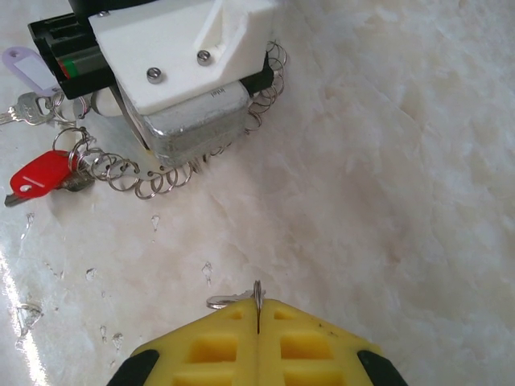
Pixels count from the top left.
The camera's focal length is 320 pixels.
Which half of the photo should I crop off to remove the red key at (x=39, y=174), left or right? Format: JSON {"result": "left"}
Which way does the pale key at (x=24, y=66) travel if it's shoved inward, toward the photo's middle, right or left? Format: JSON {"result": "right"}
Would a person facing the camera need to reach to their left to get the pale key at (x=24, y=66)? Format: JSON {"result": "no"}
